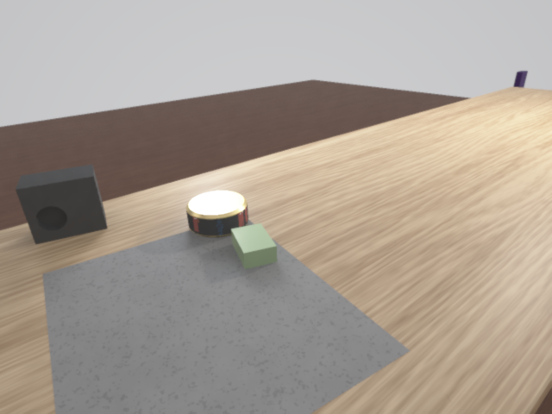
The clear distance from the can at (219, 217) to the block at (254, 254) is 2 centimeters.
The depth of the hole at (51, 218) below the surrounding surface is 1 centimeter.
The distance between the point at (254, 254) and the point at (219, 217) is 8 centimeters.
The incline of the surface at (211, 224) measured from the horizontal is 90°.
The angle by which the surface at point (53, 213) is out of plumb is 0°.
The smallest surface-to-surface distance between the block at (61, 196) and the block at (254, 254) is 19 centimeters.
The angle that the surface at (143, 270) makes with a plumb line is 90°.
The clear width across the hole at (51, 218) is 4 centimeters.
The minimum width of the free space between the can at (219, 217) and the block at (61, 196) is 12 centimeters.
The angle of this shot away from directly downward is 64°.
